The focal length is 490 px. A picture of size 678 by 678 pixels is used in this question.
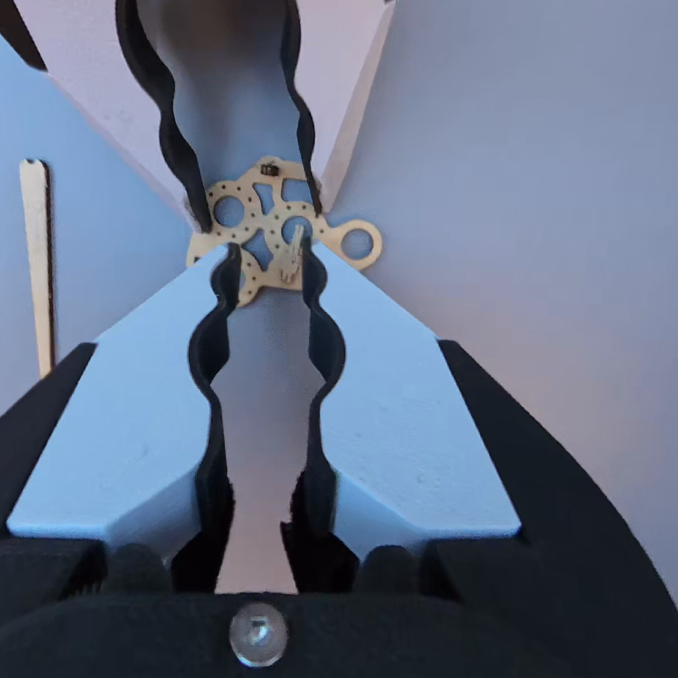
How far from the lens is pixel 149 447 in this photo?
0.240 ft

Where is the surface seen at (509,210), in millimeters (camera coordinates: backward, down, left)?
(-162, -42, -53)

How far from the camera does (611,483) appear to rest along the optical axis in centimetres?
18.9

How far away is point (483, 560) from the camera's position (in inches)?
2.60

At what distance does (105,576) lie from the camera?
0.06m

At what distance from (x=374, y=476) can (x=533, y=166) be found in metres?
0.12

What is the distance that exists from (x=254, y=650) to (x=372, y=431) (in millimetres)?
34

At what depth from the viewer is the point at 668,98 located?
0.15 m

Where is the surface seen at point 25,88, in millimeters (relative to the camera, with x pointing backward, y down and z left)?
(-143, -83, 104)

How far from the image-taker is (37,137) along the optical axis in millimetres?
148

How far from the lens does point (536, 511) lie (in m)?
0.07

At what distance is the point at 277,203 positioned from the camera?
156 mm

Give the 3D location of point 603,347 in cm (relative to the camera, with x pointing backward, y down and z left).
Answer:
(-17.5, 0.1, -8.4)

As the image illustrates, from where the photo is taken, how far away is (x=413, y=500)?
7.1 centimetres
